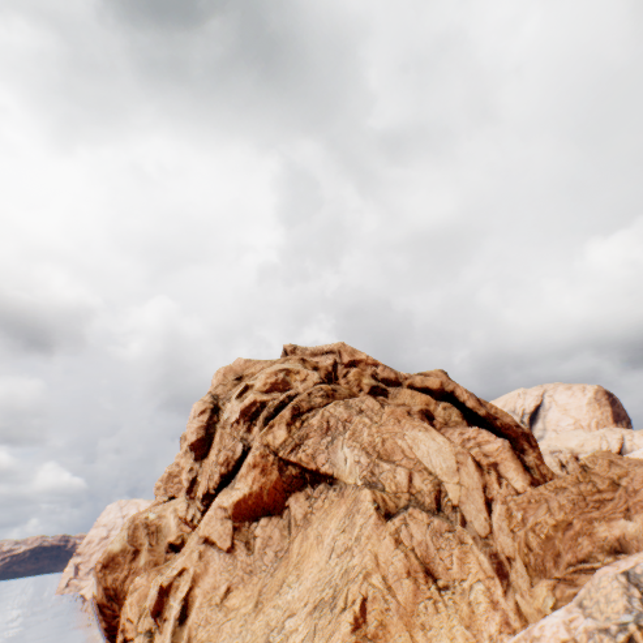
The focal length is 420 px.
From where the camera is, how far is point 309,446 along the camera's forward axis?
89.1 feet

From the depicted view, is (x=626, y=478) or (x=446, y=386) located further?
(x=446, y=386)

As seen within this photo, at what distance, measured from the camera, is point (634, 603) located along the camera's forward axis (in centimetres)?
1555

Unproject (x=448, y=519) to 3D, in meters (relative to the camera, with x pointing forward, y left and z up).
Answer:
(24.22, -7.13, -11.23)

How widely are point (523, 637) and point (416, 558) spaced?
611 centimetres

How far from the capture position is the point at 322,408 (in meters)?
29.2

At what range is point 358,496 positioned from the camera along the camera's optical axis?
956 inches

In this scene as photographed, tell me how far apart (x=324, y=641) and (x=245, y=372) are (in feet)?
65.5

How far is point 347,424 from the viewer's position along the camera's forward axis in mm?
28490

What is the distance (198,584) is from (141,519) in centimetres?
1809

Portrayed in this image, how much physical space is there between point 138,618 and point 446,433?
74.6 feet

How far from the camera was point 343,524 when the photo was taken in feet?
75.8

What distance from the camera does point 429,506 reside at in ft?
80.5

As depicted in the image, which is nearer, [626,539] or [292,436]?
[626,539]

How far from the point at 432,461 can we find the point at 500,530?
5.09 m

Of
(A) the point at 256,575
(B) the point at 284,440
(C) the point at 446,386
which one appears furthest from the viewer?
(C) the point at 446,386

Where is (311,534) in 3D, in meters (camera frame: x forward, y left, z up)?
(23.80, 0.55, -11.74)

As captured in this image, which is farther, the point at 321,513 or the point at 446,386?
the point at 446,386

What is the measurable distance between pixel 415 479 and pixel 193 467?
587 inches

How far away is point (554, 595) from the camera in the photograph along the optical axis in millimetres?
19405

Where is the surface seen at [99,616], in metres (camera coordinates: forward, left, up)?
(38.80, 19.39, -25.92)

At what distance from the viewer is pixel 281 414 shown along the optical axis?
2871 centimetres

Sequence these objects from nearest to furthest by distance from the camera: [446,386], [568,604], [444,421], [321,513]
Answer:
[568,604] → [321,513] → [444,421] → [446,386]
